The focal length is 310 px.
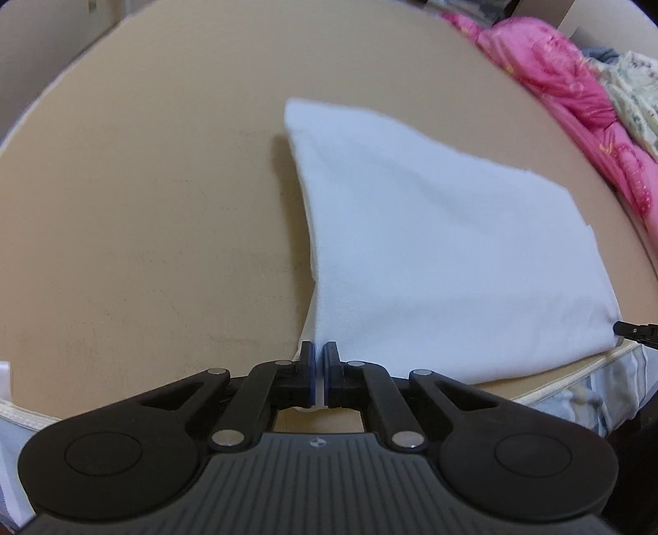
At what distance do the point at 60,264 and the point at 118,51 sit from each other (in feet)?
1.461

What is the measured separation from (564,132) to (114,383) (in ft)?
4.192

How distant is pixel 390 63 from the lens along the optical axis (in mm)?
487

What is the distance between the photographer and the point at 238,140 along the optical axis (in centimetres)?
28.1

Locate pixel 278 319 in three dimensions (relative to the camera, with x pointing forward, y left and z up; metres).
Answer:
(0.209, 0.031, -0.032)

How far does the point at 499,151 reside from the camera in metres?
0.430

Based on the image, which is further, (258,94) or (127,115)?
(258,94)

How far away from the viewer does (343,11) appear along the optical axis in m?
0.651

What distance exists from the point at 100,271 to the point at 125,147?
0.144 m

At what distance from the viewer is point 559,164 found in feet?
1.743

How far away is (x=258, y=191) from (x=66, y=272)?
18.1 cm

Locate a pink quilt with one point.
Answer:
(576, 95)

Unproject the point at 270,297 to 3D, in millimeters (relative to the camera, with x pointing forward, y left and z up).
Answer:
(215, 37, -17)

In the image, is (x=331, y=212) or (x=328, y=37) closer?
(x=331, y=212)

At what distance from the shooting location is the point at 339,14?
61.6cm

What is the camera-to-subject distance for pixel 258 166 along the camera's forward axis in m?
0.270

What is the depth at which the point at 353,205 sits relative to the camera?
20.7 centimetres

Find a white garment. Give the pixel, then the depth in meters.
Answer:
[444,255], 0.218 meters

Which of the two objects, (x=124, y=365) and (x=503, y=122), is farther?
(x=503, y=122)
